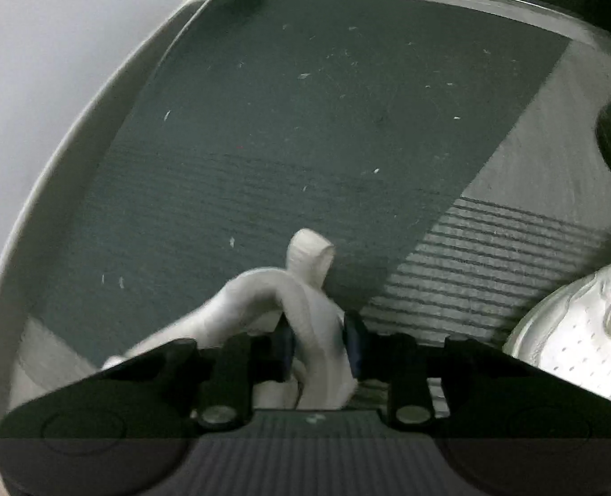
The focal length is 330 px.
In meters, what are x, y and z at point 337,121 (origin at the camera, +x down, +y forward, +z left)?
(-0.124, 0.311, -0.031)

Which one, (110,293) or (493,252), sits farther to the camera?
(110,293)

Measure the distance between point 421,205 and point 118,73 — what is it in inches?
16.63

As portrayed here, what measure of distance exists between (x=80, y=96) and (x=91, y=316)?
0.888 ft

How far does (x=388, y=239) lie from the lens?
0.827 feet

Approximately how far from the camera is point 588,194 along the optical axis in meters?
0.23

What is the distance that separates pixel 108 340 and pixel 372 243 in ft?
0.82

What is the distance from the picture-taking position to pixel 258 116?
335 millimetres

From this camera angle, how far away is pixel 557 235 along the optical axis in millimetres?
223

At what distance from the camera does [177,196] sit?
0.31m

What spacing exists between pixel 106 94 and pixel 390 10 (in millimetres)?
418

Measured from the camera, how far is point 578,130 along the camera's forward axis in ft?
0.85

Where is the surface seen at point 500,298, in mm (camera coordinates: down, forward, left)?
(38, 216, -143)

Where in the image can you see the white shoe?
[312,316]

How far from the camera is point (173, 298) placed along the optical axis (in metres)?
0.27

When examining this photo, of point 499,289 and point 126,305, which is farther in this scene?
point 126,305

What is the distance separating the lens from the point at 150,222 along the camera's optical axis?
1.002ft

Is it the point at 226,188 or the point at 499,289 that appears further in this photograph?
the point at 226,188
